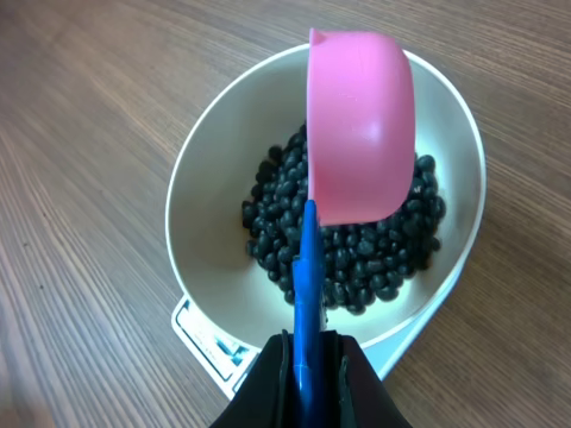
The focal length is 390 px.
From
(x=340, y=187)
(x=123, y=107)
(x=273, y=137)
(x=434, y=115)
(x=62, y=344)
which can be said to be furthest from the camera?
(x=123, y=107)

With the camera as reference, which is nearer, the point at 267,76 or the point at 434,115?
the point at 434,115

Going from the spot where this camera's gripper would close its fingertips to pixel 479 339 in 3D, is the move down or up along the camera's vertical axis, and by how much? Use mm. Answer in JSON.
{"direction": "down", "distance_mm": 42}

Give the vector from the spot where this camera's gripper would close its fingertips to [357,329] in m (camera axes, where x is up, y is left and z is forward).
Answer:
(-0.026, -0.030, 0.103)

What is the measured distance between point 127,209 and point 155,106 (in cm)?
11.5

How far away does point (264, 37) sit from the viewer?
379mm

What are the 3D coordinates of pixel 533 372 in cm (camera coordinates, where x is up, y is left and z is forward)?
(-9.1, -14.3, 21.0)

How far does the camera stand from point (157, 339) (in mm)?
329

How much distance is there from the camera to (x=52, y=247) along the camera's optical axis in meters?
0.42

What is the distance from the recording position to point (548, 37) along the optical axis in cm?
26.0

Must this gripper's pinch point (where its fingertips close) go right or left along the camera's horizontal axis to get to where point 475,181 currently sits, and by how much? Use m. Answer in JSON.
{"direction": "right", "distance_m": 0.077}

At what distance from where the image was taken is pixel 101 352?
1.151 ft

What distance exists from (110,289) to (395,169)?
0.32 metres

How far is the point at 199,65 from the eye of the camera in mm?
408

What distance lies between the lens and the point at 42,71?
0.54 metres

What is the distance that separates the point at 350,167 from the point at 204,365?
217 millimetres

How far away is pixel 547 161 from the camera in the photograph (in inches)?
9.36

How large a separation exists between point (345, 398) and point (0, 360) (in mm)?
461

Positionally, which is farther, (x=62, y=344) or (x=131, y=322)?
(x=62, y=344)

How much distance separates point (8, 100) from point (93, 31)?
0.16 meters

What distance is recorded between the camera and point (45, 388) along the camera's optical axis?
36.7cm

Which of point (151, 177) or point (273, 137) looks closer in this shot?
point (273, 137)

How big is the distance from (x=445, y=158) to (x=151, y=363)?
0.28 m

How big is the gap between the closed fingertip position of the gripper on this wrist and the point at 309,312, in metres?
0.02

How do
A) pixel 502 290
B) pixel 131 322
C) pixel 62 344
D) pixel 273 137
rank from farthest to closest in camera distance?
pixel 62 344
pixel 131 322
pixel 273 137
pixel 502 290

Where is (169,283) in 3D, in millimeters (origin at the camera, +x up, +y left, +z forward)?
(-60, 99, 340)

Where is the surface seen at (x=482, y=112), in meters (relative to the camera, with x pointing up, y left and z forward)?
(0.073, -0.142, 0.266)
